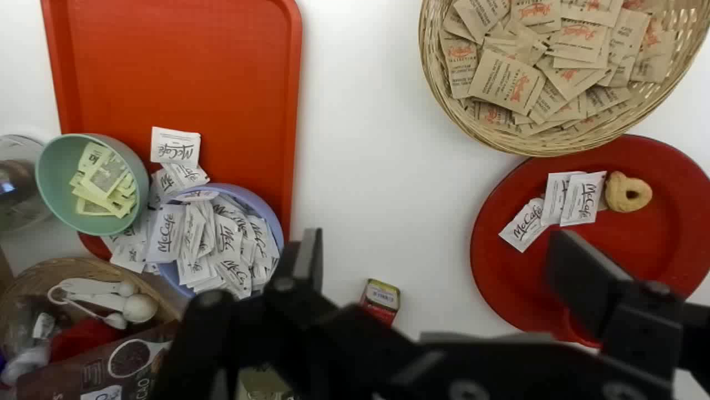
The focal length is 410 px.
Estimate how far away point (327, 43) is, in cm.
44.2
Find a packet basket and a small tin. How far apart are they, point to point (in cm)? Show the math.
Packet basket: at (460, 119), depth ≈ 38.1 cm
Small tin: at (381, 298), depth ≈ 50.6 cm
Offset in the image plane ≈ 20.8 cm
Depth offset = 50.6 - 38.1 = 12.5 cm
Distance = sqrt(offset in the image plane^2 + depth offset^2) = sqrt(20.8^2 + 12.5^2) = 24.3 cm
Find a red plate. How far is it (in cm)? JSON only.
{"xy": [500, 267], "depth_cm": 48.6}
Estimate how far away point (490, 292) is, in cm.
49.3
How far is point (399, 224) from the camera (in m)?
0.50
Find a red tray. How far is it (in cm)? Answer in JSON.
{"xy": [183, 84], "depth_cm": 48.1}
